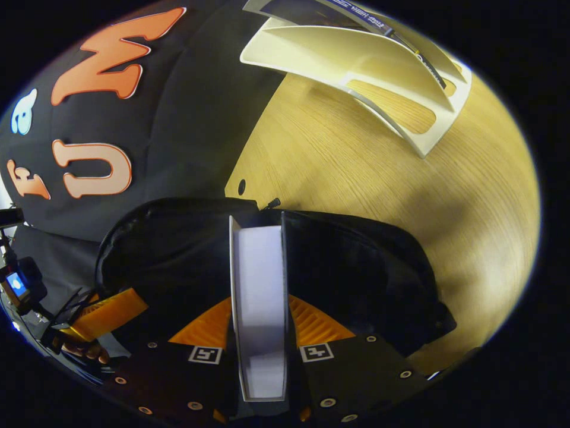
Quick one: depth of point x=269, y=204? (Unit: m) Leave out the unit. 0.423
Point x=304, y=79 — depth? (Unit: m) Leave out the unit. 0.353
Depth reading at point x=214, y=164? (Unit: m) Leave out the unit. 0.627
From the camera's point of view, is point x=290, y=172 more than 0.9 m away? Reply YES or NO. NO
